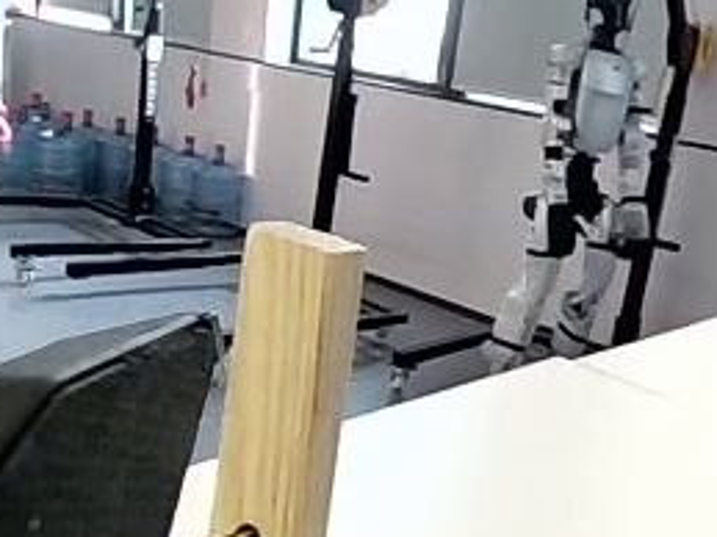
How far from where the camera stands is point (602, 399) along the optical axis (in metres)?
0.743

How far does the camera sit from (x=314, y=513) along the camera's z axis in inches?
8.08

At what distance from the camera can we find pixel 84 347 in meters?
0.084

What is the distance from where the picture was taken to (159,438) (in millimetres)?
91

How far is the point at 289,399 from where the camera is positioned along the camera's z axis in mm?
197

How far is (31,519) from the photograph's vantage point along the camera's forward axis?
69mm

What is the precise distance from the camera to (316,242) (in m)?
0.189

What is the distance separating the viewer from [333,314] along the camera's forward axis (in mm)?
192
